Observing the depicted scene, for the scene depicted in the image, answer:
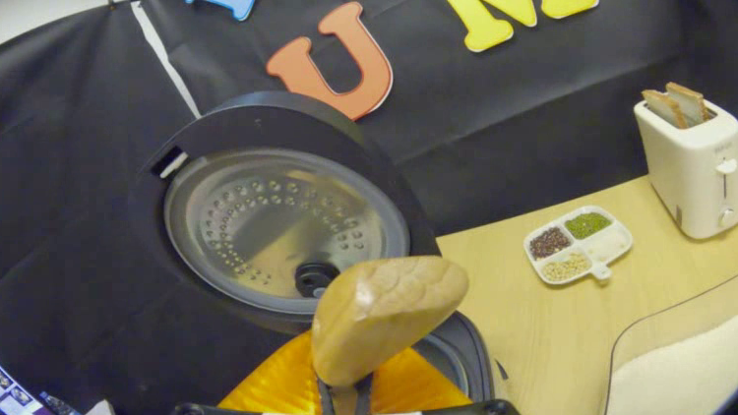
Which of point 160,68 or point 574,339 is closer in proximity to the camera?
point 574,339

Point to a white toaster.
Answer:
[693,156]

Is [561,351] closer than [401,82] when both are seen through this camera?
Yes

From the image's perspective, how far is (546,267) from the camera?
438 mm

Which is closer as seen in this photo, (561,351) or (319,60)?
(561,351)

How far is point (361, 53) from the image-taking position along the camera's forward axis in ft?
2.145

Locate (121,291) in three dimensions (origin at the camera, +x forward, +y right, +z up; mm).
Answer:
(680, -708, -286)

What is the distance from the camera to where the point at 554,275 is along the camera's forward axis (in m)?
0.412

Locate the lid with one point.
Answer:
[282,221]

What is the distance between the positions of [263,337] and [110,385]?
0.561 metres

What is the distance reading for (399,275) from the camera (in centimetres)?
8.8

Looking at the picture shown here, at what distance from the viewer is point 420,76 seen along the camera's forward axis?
0.645 meters

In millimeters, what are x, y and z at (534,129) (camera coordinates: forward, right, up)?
(628, 380, 196)

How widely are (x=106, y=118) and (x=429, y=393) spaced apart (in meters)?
1.182

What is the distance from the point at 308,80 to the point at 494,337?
2.371 feet

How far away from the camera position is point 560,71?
55.1cm

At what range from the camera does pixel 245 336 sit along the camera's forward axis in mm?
878

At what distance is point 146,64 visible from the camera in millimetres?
754

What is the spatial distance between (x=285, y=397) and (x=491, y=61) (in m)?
0.730
